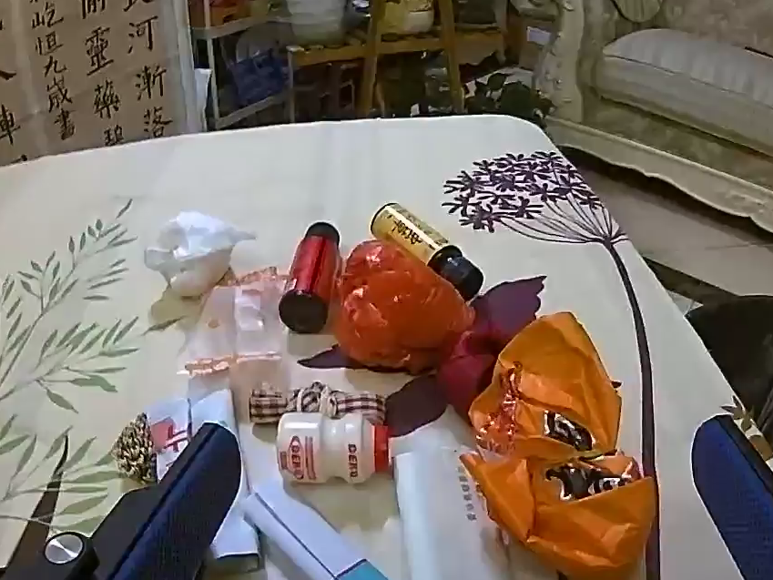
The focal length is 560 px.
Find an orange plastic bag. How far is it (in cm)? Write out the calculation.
Location: (399, 313)
Edges: (355, 360), (427, 267)
Span in pixels = sqrt((427 - 355)**2 + (360 - 267)**2) = 118 px
Real span ~ 4.8 cm
Distance from the camera = focal length * real span / span in pixels = 560 * 4.8 / 118 = 22.8 cm
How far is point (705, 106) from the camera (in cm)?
137.4
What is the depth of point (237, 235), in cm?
25.9
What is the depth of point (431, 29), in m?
1.245
